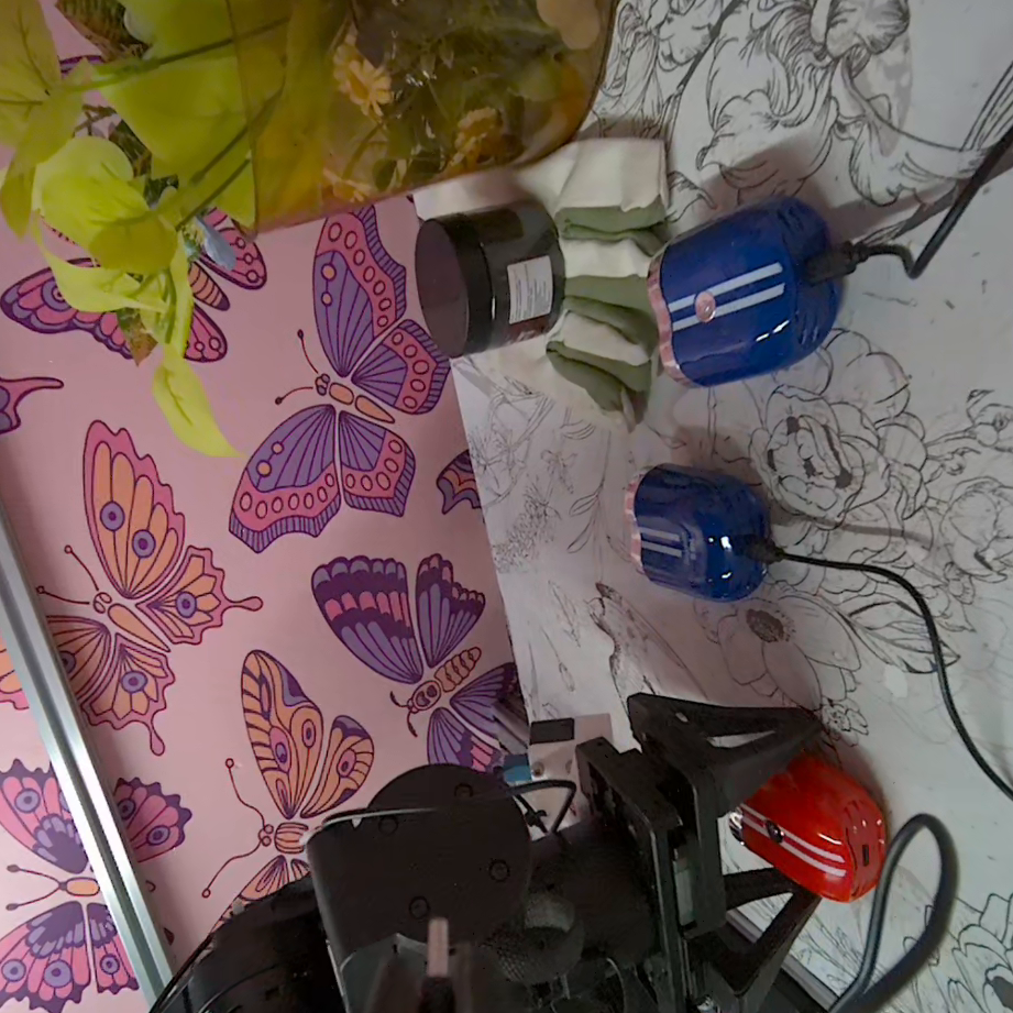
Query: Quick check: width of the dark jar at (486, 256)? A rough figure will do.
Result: around 8 centimeters
